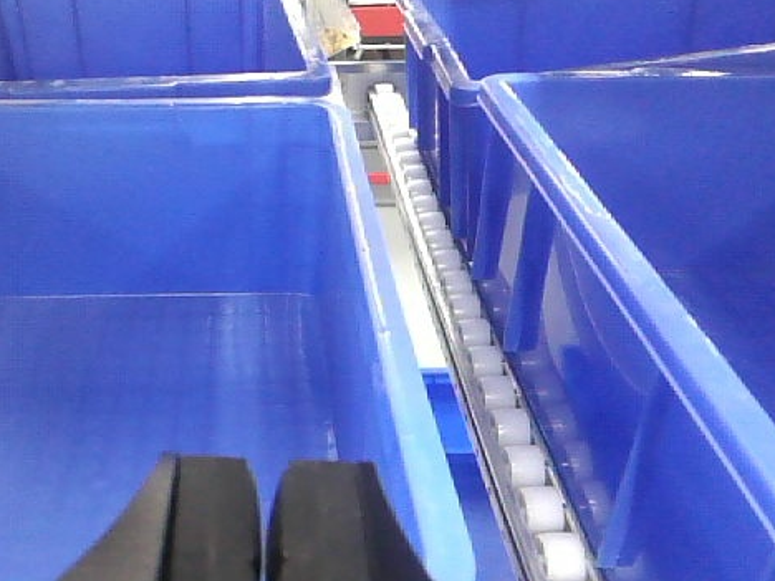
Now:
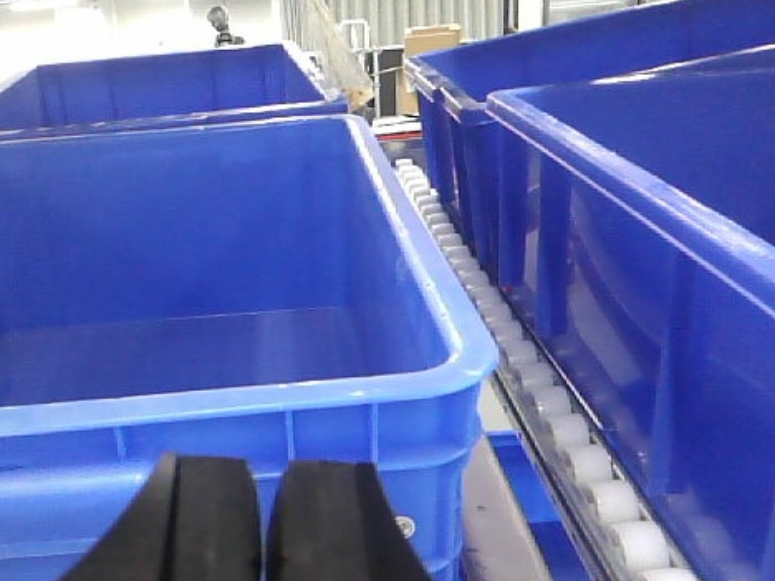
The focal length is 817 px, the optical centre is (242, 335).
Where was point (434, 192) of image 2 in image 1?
[414, 135]
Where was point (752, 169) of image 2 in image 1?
[742, 175]
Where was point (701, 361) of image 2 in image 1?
[669, 476]
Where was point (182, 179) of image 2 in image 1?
[148, 156]
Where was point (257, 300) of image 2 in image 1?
[222, 281]
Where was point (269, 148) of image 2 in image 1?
[243, 129]
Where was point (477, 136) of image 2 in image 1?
[465, 118]
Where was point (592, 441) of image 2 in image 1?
[547, 476]
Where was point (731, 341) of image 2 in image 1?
[703, 480]
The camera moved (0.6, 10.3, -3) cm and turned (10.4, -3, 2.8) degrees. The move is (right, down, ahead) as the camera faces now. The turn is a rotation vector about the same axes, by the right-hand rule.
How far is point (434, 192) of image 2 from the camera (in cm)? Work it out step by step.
Match in image 1: (414, 135)
Lens distortion: small
With the camera's turn undone = (414, 135) rotated by (-10.4, 3, -2.8) degrees = (447, 277)
Disparity in y = 277 - 192 = 85 px
Pixels from centre = 277 - 335 = -58 px
Depth = (focal length × move down - pixels from centre × move ahead) / disparity = (817 × 10.3 - (-58) × (-3)) / 85 = (8415.1 - 174) / 85 = 8241.1 / 85 = 97.0 cm
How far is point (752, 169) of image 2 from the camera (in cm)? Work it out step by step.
Match in image 1: (742, 175)
Lens distortion: small
With the camera's turn undone = (742, 175) rotated by (-10.4, 3, -2.8) degrees = (786, 297)
Disparity in y = 297 - 169 = 128 px
Pixels from centre = 297 - 335 = -38 px
Depth = (focal length × move down - pixels from centre × move ahead) / disparity = (817 × 10.3 - (-38) × (-3)) / 128 = (8415.1 - 114) / 128 = 8301.1 / 128 = 64.9 cm
